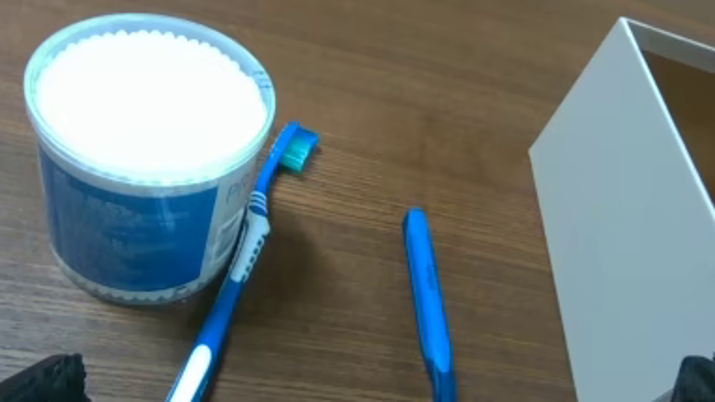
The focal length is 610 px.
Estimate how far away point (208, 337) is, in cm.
22.5
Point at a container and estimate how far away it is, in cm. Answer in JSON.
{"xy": [143, 229], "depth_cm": 19.8}
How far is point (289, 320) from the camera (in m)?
0.252
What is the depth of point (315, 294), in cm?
26.5
